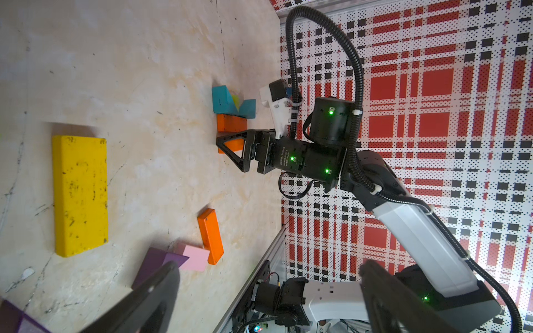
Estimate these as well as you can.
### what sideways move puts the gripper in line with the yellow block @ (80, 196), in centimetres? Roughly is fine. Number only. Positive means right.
-15

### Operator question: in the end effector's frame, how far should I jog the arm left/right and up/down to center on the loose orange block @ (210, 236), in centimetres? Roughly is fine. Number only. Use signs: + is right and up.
(-9, -15)

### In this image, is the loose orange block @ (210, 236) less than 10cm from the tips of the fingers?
no

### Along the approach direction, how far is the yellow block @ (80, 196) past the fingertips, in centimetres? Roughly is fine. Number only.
6

